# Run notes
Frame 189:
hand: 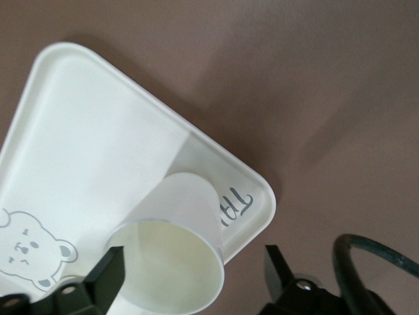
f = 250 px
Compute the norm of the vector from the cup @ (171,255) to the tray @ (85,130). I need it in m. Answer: roughly 0.125 meters
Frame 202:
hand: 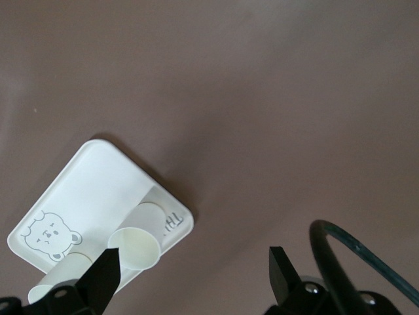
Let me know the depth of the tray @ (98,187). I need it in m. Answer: roughly 0.417 meters
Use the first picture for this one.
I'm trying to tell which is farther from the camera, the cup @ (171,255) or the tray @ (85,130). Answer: the tray
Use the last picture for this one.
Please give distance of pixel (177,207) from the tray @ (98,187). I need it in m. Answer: roughly 0.135 meters
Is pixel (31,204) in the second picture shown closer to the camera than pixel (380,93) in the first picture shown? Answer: no
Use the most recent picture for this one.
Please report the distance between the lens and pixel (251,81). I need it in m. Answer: roughly 0.343 meters
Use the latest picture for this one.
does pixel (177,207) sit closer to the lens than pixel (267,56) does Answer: no
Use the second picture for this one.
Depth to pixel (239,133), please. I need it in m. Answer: roughly 0.371 meters
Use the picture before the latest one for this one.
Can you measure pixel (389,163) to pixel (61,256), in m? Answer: roughly 0.331 meters
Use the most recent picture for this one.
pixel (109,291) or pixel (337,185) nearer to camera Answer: pixel (109,291)
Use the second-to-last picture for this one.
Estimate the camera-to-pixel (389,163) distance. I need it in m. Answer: roughly 0.198 meters
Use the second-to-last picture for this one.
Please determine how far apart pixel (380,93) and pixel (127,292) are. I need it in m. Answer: roughly 0.217 meters
